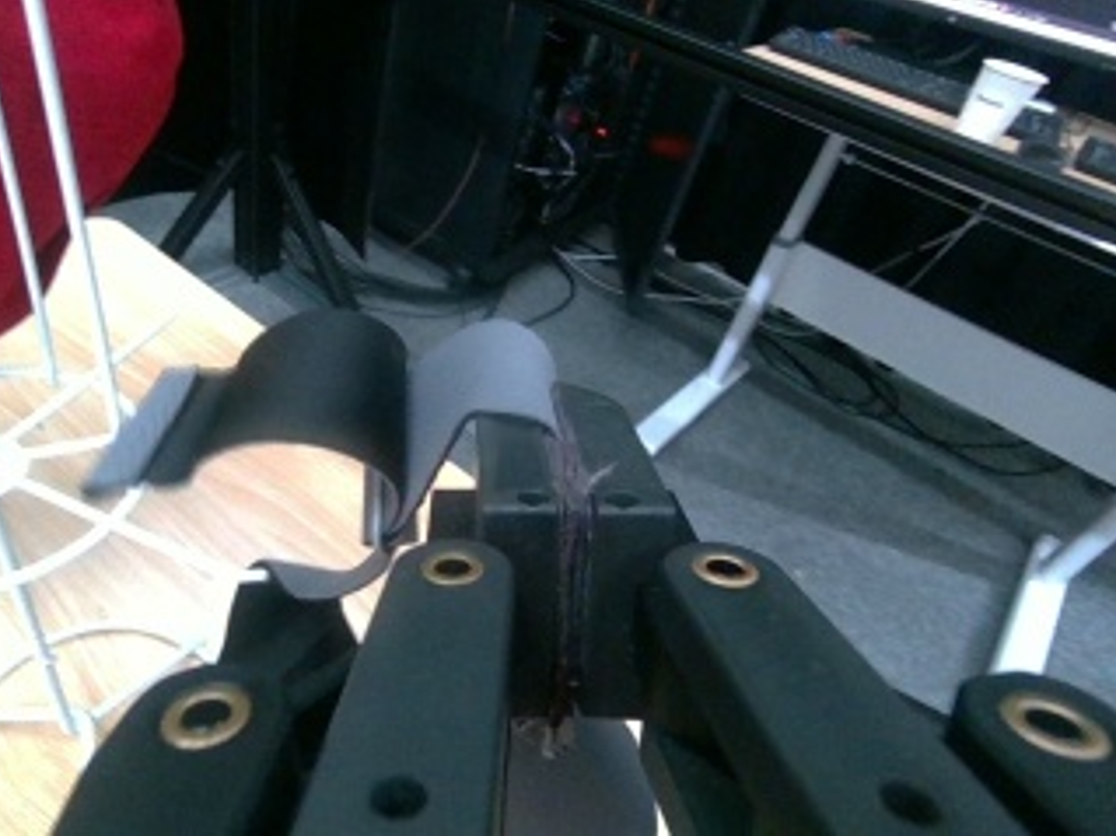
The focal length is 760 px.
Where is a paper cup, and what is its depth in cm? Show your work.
Location: (995, 92)
Edges: (969, 87), (1019, 112)
Size in the image = sqrt((1019 - 969)^2 + (112 - 87)^2) = 56 px
Physical size ≈ 6.8 cm
Depth = focal length * physical size / size in the image = 760 * 6.8 / 56 = 92.3 cm
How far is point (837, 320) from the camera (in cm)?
154.6
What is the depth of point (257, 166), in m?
1.571
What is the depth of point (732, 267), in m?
2.123
